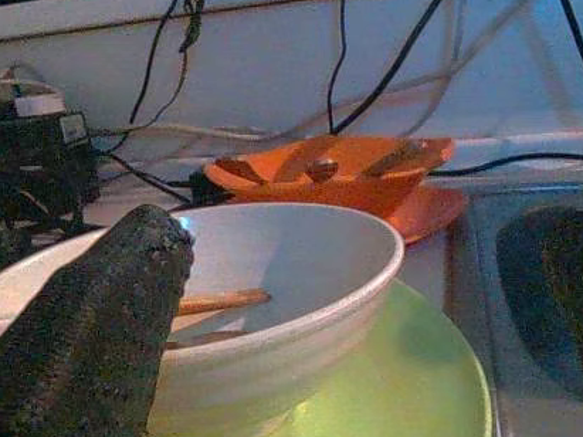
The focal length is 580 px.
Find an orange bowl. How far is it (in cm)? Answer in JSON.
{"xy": [281, 166], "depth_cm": 51.3}
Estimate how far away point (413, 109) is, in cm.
57.9
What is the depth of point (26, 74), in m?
0.687
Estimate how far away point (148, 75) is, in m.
0.639
